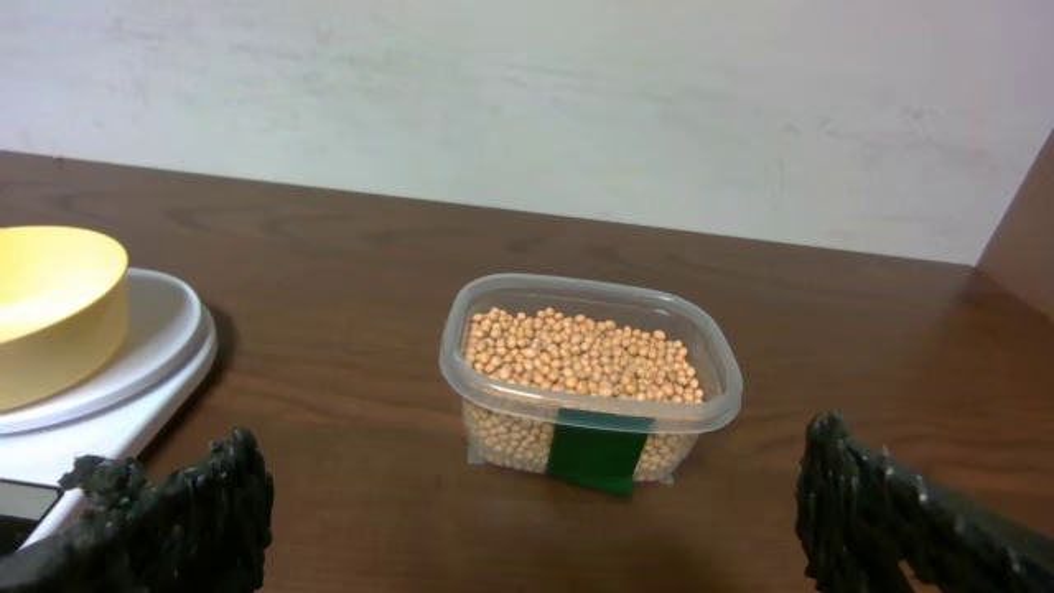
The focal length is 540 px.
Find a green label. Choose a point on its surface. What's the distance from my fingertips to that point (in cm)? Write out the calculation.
Where the fingertips would meet: pixel (520, 490), depth: about 9.5 cm
Green label: pixel (595, 453), depth: about 27.4 cm
Forward = object depth - fingertip depth = 27.4 - 9.5 = 17.9 cm
Right of the fingertips: about 3.8 cm
Down from the fingertips: about 4.7 cm
Distance = sqrt(forward^2 + right^2 + down^2) = sqrt(17.9^2 + 3.8^2 + 4.7^2) = 18.9 cm
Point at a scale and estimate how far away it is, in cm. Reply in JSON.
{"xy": [101, 419], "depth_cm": 26.3}
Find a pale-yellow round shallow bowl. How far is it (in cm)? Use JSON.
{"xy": [63, 264], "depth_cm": 30.0}
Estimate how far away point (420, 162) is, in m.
0.599
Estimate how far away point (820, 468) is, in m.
0.085
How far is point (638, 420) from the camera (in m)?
0.252
